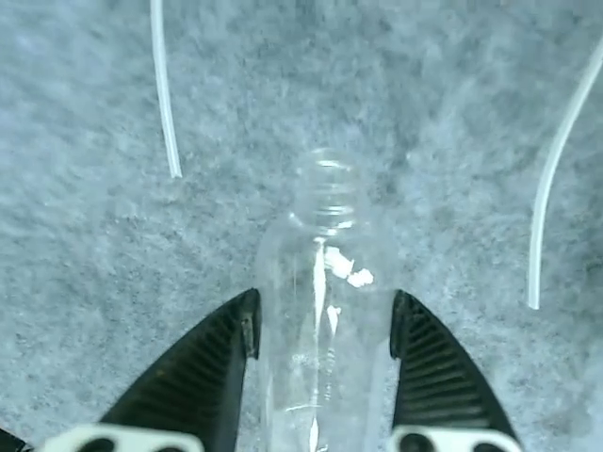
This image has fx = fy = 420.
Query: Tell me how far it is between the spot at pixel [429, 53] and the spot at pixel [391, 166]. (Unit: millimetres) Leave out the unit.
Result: 36
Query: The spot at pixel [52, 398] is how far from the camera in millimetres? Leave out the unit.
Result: 179
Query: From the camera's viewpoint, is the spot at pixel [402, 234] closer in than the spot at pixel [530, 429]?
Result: Yes.
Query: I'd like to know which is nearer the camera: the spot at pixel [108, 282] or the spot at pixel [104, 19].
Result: spot at pixel [104, 19]
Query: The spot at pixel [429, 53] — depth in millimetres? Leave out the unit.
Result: 130
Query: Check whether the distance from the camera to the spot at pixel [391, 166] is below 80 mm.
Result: No.
